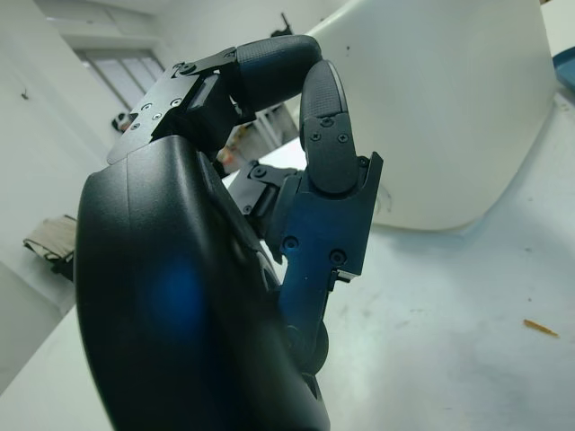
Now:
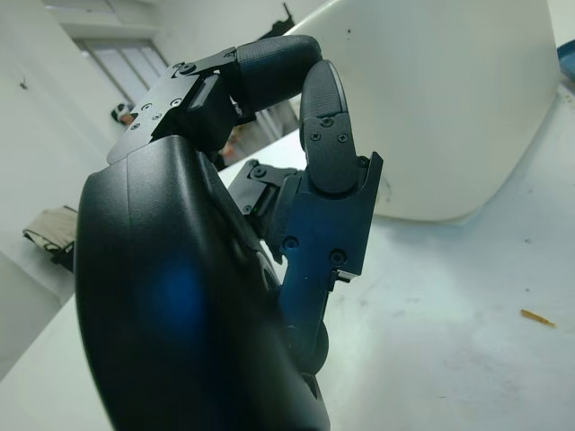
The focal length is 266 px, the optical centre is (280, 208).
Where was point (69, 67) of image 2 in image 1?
[70, 77]
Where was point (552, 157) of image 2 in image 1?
[551, 166]
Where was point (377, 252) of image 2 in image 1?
[380, 262]
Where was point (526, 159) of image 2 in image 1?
[525, 168]
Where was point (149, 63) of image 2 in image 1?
[149, 73]
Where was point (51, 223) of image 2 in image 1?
[52, 232]
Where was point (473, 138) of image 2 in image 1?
[471, 150]
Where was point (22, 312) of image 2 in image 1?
[21, 322]
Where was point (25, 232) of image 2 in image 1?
[25, 241]
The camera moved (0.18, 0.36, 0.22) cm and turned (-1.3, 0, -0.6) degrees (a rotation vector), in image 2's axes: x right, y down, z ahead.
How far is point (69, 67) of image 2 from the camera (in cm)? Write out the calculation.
Same point in image 1: (70, 77)
Lens distortion: small
Corrected for the turn = (70, 77) rotated by (1.3, 0, 0.6) degrees = (69, 67)
Shift in x = 69 - 69 = 0 px, too small to triangulate
Depth by eye ≈ 219.6 cm
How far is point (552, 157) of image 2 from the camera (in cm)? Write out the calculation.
Same point in image 1: (551, 166)
Lens distortion: too large to triangulate
Depth by eye ≈ 17.7 cm
